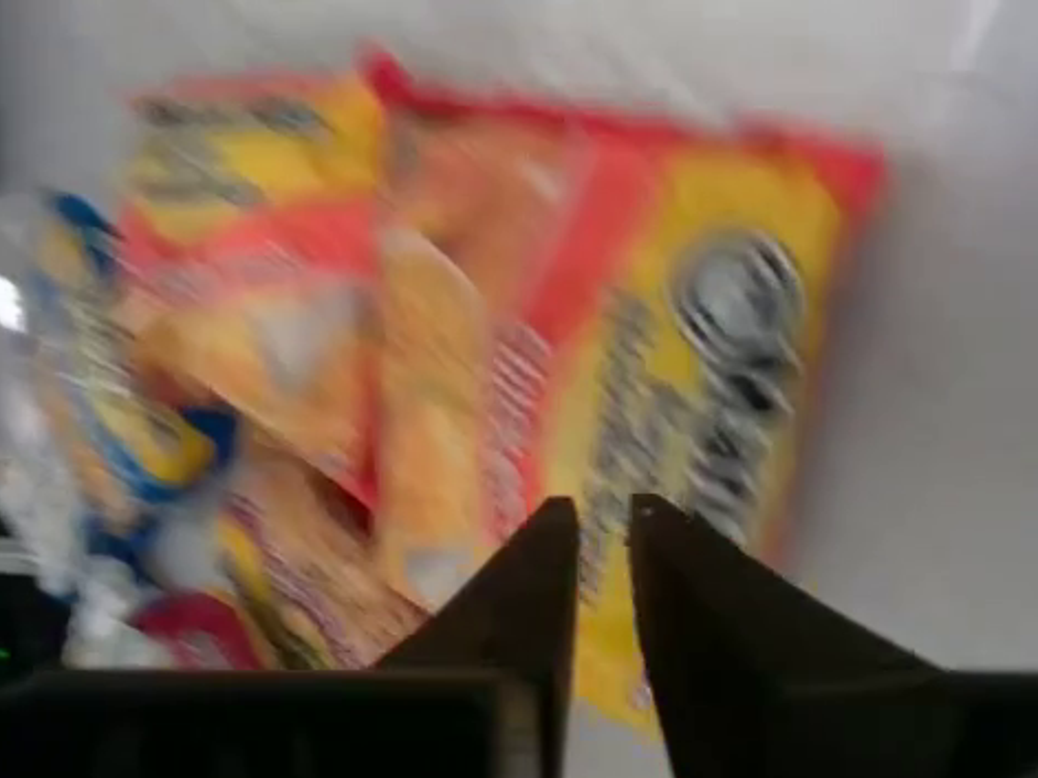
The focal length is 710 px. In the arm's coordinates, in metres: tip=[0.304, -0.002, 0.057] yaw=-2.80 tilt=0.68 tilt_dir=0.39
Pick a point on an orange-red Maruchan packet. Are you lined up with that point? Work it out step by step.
Orange-red Maruchan packet: pixel (611, 254)
Going straight down, the gripper lands at: (703, 443)
Offset right in the picture ~ -0.023 m
Offset up in the picture ~ 0.033 m
Picture right, in the arm's axes = (cos(yaw), sin(yaw)) = (cos(-2.80), sin(-2.80)) = (-0.942, -0.335)
Picture up, in the arm's axes = (-sin(yaw), cos(yaw)) = (0.335, -0.942)
Move = offset right * picture right + offset up * picture up = -0.023 * (-0.942, -0.335) + 0.033 * (0.335, -0.942) = (0.033, -0.023) m
Target = tip + move = (0.304, -0.002) + (0.033, -0.023) = (0.337, -0.025) m
Distance to move = sqrt(0.033**2 + (-0.023)**2) = 0.040 m
Lined up (within 0.02 m)? 0.040 >= 0.02, so no
